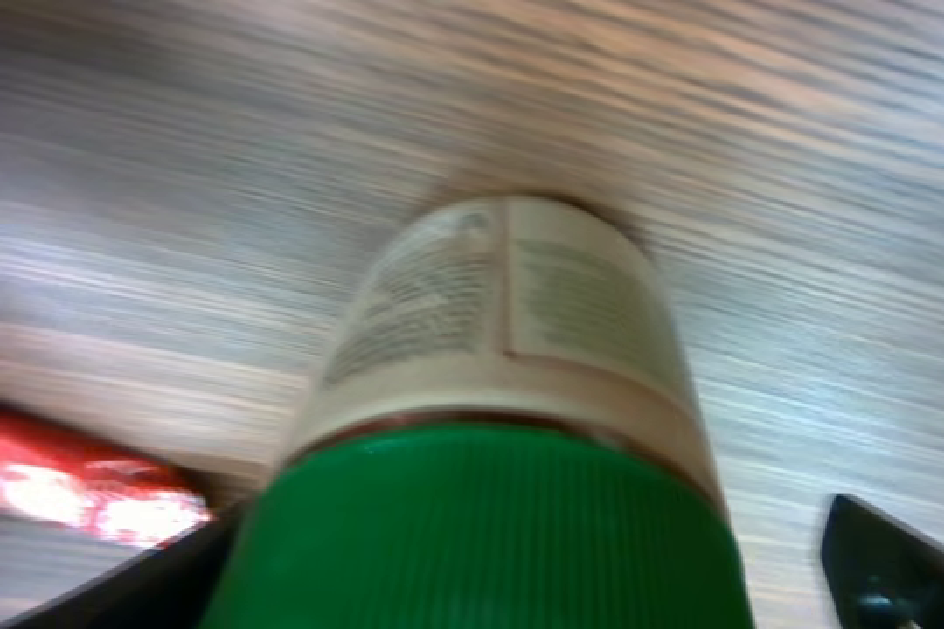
[INFO] L/R offset from the jaws to the small red sachet at (79, 483): 0.13 m left.
[INFO] the small red sachet at (79, 483) offset from the gripper tips along pointing direction: 0.04 m.
